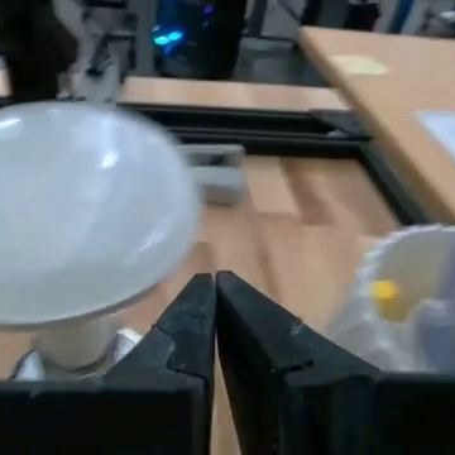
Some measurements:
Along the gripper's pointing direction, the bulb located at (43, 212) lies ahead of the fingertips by 1.8 centimeters.
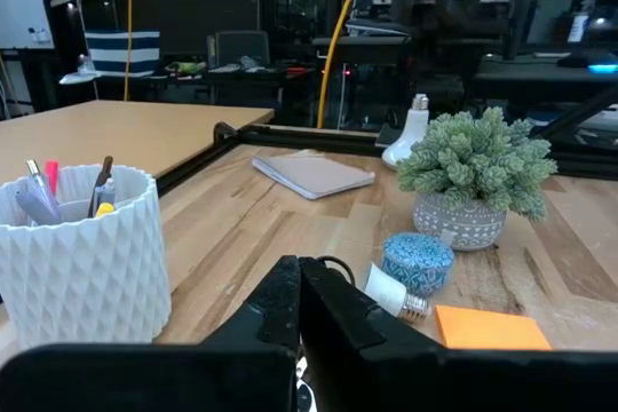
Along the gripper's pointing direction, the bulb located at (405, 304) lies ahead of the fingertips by 17.1 centimeters.
